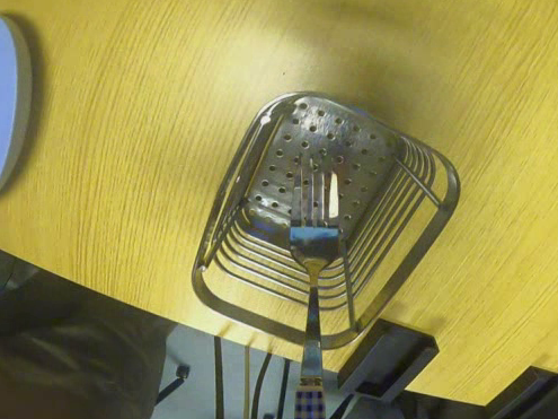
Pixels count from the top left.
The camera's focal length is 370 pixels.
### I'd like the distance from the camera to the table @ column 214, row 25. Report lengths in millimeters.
196 mm

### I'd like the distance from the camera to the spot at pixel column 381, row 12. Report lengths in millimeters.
183 mm

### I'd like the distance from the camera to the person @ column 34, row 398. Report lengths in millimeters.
292 mm

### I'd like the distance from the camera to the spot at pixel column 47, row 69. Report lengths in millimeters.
212 mm

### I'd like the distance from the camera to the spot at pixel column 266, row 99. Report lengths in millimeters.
210 mm

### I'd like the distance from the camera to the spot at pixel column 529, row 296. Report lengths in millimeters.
234 mm

